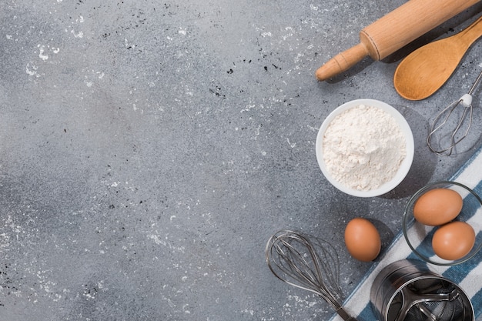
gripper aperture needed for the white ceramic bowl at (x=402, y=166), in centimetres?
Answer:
Close to 11.6 cm.
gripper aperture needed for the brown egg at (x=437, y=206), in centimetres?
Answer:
Close to 4.0 cm.
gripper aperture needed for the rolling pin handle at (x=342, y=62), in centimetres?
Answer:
Close to 2.1 cm.
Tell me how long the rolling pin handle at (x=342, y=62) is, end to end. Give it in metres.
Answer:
close to 0.068 m
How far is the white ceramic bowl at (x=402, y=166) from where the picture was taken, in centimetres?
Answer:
Depth: 82.6 cm.
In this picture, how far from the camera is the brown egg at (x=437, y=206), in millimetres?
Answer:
It's 790 mm away.
